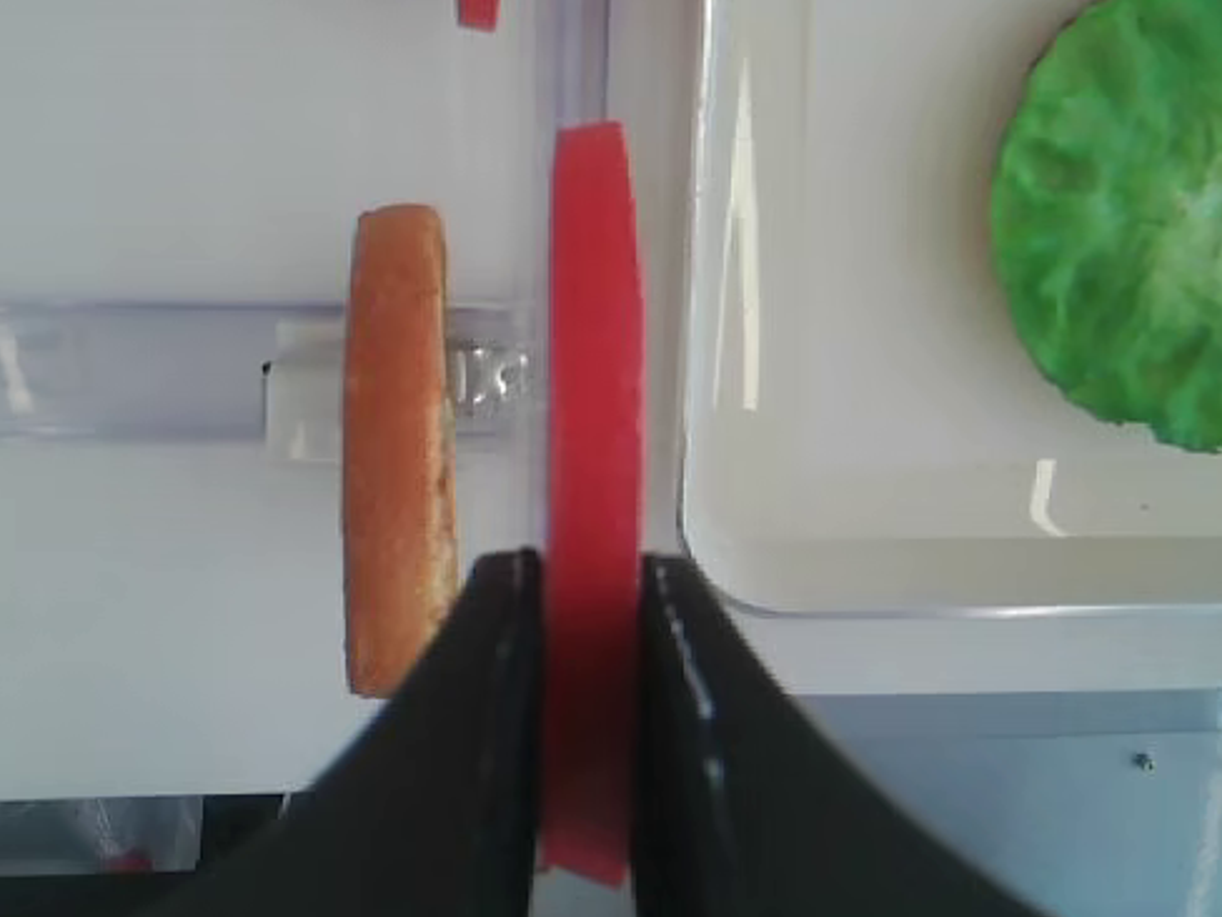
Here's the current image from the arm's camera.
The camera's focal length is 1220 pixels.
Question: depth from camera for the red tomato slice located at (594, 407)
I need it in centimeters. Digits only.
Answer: 10.1

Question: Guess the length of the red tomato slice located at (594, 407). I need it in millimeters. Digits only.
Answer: 65

